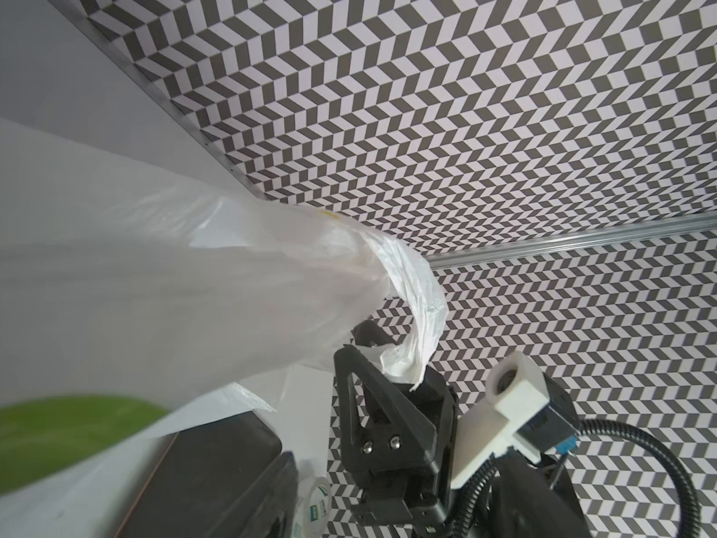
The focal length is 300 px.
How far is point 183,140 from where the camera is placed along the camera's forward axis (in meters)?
0.52

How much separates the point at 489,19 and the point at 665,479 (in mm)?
796

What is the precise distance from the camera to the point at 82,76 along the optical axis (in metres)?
0.40

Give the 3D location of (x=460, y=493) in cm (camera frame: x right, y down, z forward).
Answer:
(6.3, 13.1, 17.8)

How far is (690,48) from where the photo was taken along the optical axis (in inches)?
13.91

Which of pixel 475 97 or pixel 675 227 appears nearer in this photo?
pixel 475 97

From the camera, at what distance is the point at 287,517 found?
81 mm

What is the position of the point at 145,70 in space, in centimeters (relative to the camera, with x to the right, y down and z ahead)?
(-28.1, -24.6, 43.4)

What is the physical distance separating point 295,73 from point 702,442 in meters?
0.91

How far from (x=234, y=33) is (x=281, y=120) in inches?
4.57

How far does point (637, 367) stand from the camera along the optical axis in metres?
0.58

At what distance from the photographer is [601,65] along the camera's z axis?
0.38 m

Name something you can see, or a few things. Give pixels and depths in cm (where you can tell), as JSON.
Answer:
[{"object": "dark square tray", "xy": [210, 474], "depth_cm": 44.8}, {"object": "bag", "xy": [117, 279]}]

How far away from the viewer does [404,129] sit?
0.49 meters

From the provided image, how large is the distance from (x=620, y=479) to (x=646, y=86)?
0.66m

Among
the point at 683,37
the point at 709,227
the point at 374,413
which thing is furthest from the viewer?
the point at 709,227

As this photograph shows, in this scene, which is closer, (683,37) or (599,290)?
(683,37)

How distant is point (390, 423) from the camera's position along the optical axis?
18.4 cm
